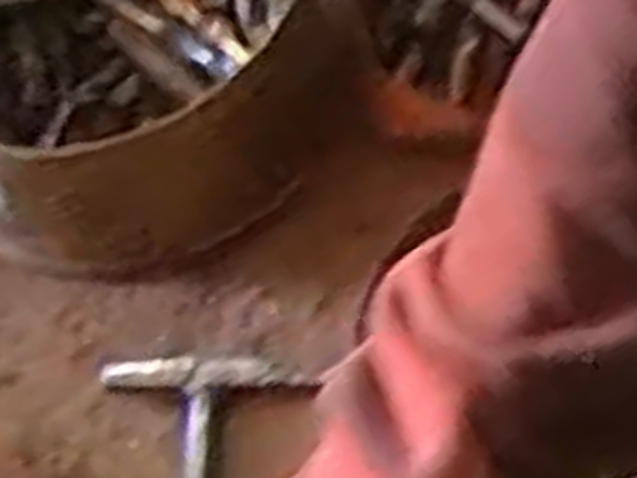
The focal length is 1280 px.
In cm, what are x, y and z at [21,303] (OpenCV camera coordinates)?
(-12.6, 2.8, 56.3)

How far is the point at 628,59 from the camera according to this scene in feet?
1.066

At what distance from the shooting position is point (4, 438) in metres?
0.523

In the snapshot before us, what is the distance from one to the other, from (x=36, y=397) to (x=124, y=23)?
7.14 inches

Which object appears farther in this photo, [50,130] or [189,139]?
[50,130]

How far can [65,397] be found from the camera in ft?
1.740

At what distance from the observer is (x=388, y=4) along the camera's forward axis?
613mm

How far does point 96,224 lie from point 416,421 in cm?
22.6

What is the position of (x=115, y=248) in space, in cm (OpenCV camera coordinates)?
(-8.2, 0.4, 53.3)

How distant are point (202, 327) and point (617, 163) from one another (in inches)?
9.97

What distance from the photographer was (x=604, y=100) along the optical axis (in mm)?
328

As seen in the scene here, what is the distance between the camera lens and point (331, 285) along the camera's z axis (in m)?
0.550

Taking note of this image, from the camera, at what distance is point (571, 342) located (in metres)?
0.339

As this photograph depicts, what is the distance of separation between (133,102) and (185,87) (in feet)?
0.088

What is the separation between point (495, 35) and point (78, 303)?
222 mm

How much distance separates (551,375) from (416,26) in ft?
0.989

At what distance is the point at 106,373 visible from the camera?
0.518 metres

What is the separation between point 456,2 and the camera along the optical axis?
0.610 m

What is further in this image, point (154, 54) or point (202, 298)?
point (154, 54)

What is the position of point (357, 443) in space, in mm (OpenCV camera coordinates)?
(11, 56, 349)
